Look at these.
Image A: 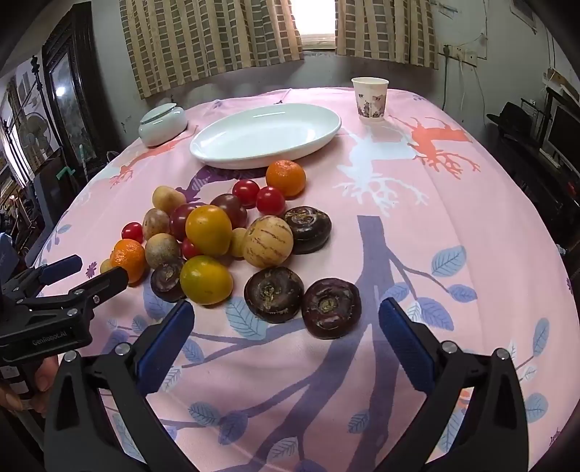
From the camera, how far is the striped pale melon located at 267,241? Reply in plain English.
I'd estimate 15.5 cm.
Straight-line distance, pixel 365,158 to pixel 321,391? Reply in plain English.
Roughly 27.6 cm.
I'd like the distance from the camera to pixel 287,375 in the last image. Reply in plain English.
Maybe 12.6 cm.
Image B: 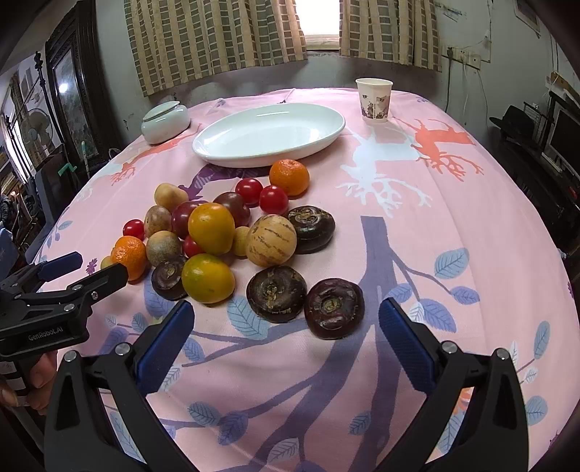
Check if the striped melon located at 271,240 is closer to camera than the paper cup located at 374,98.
Yes.
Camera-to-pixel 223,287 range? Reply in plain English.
It's 15.5 cm away.
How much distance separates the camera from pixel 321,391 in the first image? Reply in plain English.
The depth is 11.6 cm.
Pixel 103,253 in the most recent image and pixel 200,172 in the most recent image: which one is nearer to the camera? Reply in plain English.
Pixel 103,253 in the most recent image, I think.
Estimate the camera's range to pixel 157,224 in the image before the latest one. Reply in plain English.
About 21.2 cm from the camera.
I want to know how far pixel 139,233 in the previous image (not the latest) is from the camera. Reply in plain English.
About 22.8 cm from the camera.
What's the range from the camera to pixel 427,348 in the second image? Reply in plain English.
It's 6.5 cm away.
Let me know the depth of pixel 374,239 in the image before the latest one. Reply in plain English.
Approximately 19.0 cm.
